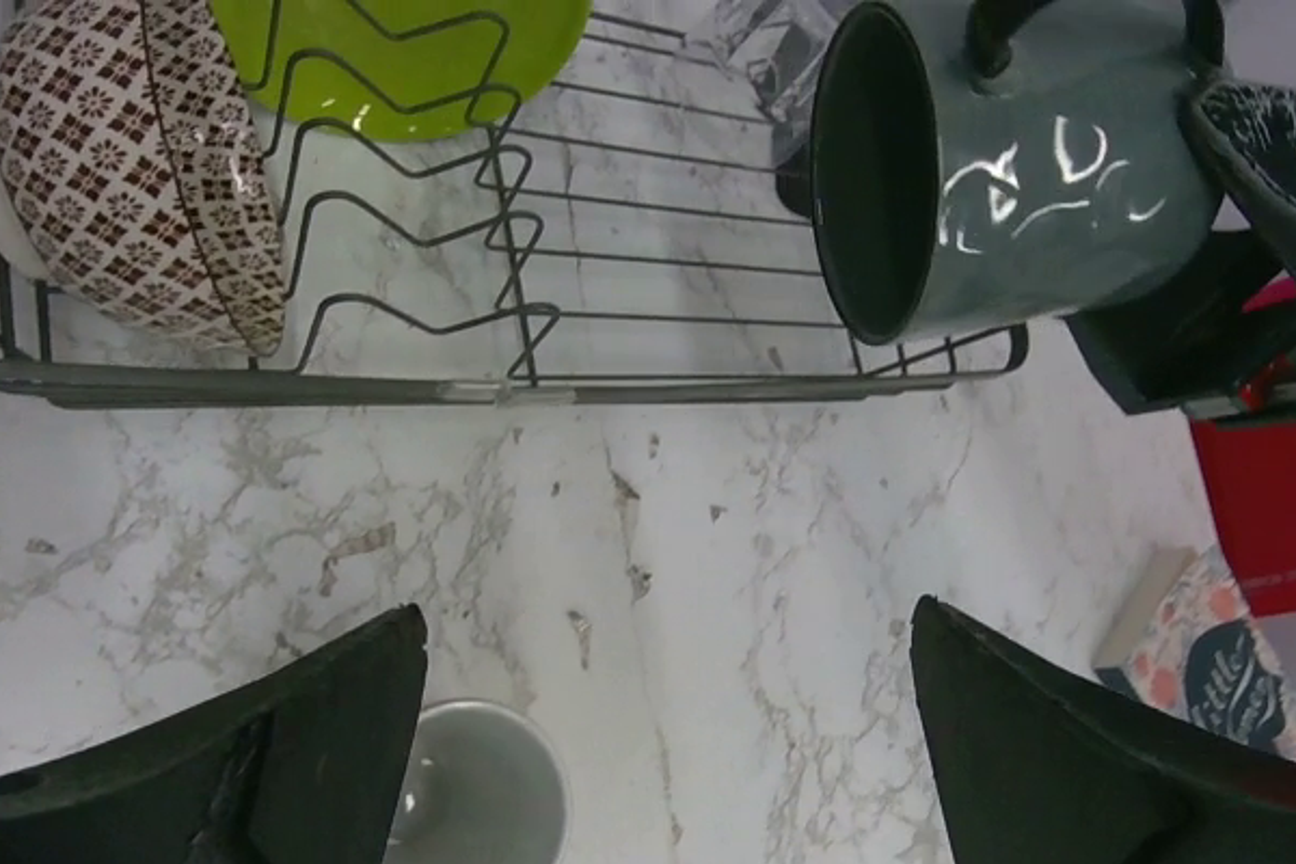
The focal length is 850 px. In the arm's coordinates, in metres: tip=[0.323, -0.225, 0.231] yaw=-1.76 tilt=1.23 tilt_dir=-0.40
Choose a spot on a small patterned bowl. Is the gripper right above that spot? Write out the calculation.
Small patterned bowl: pixel (124, 135)
Going straight down, the gripper lands at: (458, 693)
Gap right in the picture: about -0.105 m
Gap up in the picture: about 0.128 m
Picture right, in the arm's axes = (cos(yaw), sin(yaw)) = (cos(-1.76), sin(-1.76)) = (-0.188, -0.982)
Picture up, in the arm's axes = (-sin(yaw), cos(yaw)) = (0.982, -0.188)
Move = gap right * picture right + gap up * picture up = -0.105 * (-0.188, -0.982) + 0.128 * (0.982, -0.188) = (0.145, 0.079) m
Goal = tip + move = (0.323, -0.225) + (0.145, 0.079) = (0.468, -0.146) m
Distance to move = sqrt(0.145^2 + 0.079^2) = 0.165 m
Lined up (within 0.02 m)? 0.165 >= 0.02, so no
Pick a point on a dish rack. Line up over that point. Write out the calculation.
Dish rack: pixel (623, 290)
Going straight down, the gripper lands at: (458, 693)
Gap right in the picture: about 0.091 m
Gap up in the picture: about 0.210 m
Picture right, in the arm's axes = (cos(yaw), sin(yaw)) = (cos(-1.76), sin(-1.76)) = (-0.188, -0.982)
Picture up, in the arm's axes = (-sin(yaw), cos(yaw)) = (0.982, -0.188)
Move = gap right * picture right + gap up * picture up = 0.091 * (-0.188, -0.982) + 0.210 * (0.982, -0.188) = (0.189, -0.129) m
Goal = tip + move = (0.323, -0.225) + (0.189, -0.129) = (0.512, -0.354) m
Distance to move = sqrt(0.189^2 + (-0.129)^2) = 0.229 m
Already lined up (within 0.02 m)? 0.229 >= 0.02, so no
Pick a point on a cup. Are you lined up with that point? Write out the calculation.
Cup: pixel (478, 832)
Going straight down, the gripper lands at: (458, 693)
Gap right in the picture: about 0.026 m
Gap up in the picture: about -0.043 m
Picture right, in the arm's axes = (cos(yaw), sin(yaw)) = (cos(-1.76), sin(-1.76)) = (-0.188, -0.982)
Picture up, in the arm's axes = (-sin(yaw), cos(yaw)) = (0.982, -0.188)
Move = gap right * picture right + gap up * picture up = 0.026 * (-0.188, -0.982) + (-0.043) * (0.982, -0.188) = (-0.047, -0.017) m
Goal = tip + move = (0.323, -0.225) + (-0.047, -0.017) = (0.276, -0.242) m
Distance to move = sqrt((-0.047)^2 + (-0.017)^2) = 0.050 m
Lined up (within 0.02 m)? 0.050 >= 0.02, so no
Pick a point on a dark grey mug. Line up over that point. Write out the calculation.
Dark grey mug: pixel (1005, 173)
Going straight down, the gripper lands at: (458, 693)
Gap right in the picture: about 0.077 m
Gap up in the picture: about 0.109 m
Picture right, in the arm's axes = (cos(yaw), sin(yaw)) = (cos(-1.76), sin(-1.76)) = (-0.188, -0.982)
Picture up, in the arm's axes = (-sin(yaw), cos(yaw)) = (0.982, -0.188)
Move = gap right * picture right + gap up * picture up = 0.077 * (-0.188, -0.982) + 0.109 * (0.982, -0.188) = (0.093, -0.096) m
Goal = tip + move = (0.323, -0.225) + (0.093, -0.096) = (0.416, -0.321) m
Distance to move = sqrt(0.093^2 + (-0.096)^2) = 0.134 m
Already lined up (within 0.02 m)? 0.134 >= 0.02, so no
